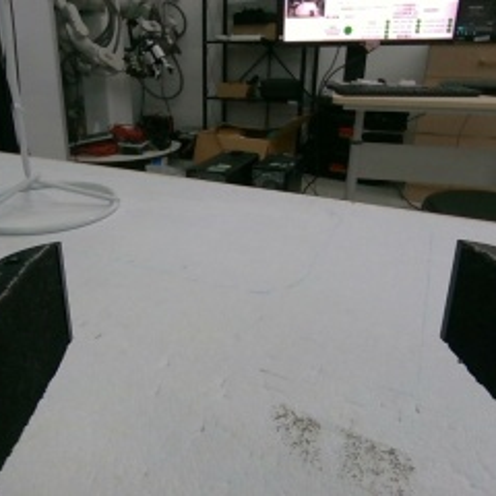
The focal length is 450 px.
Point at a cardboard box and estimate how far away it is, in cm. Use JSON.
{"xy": [267, 141], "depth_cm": 252.2}
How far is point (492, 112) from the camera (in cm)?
123.7
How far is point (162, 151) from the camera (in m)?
2.594
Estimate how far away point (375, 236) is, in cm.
34.8
